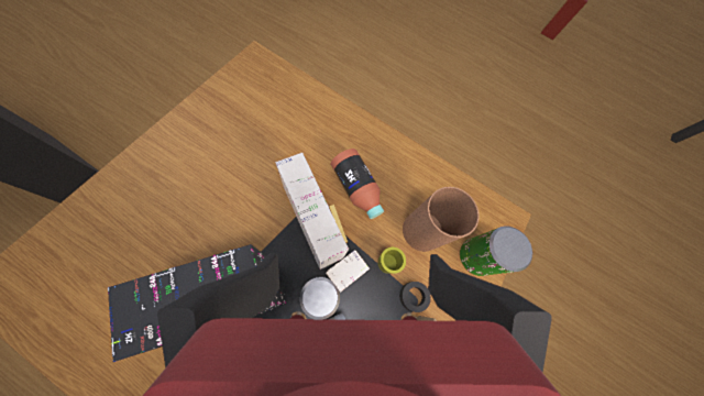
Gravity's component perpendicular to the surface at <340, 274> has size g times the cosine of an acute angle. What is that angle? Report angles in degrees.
about 0 deg
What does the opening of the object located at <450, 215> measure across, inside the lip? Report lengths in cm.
about 7.8 cm
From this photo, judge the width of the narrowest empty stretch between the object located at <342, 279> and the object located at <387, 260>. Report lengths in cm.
about 2.1 cm
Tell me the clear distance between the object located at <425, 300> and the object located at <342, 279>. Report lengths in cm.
about 7.1 cm
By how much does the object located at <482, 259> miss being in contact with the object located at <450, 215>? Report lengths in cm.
about 4.0 cm
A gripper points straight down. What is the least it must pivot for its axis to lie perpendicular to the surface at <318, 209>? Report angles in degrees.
about 0 deg
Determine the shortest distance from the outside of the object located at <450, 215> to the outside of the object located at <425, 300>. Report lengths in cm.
about 6.0 cm
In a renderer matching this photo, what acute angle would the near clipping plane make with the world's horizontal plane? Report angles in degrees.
about 21 deg
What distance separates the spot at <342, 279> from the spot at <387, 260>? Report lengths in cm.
about 9.7 cm
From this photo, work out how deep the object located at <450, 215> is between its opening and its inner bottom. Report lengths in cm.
about 13.1 cm
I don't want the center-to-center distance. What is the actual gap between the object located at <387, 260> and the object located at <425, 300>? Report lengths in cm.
about 2.8 cm
